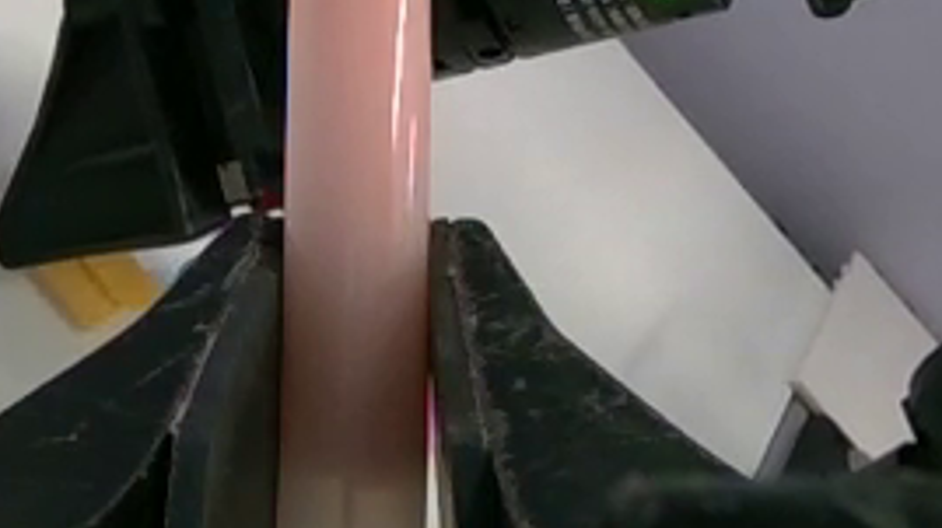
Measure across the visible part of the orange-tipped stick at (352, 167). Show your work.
Actual span ≈ 1.4 cm
Edge pixels: (283, 166), (430, 169)
Span in the image = √((430 - 283)² + (169 - 166)²) = 147 px
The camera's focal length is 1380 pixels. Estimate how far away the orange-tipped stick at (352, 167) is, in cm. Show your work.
Distance = focal length × actual span / span in the image = 1380 × 1.4 / 147 = 13.1 cm
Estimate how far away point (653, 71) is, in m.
0.853
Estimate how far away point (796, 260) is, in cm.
76.4
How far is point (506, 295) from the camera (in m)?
0.116
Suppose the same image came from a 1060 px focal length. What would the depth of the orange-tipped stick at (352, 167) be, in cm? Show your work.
Distance = focal length × actual span / span in the image = 1060 × 1.4 / 147 = 10.1 cm
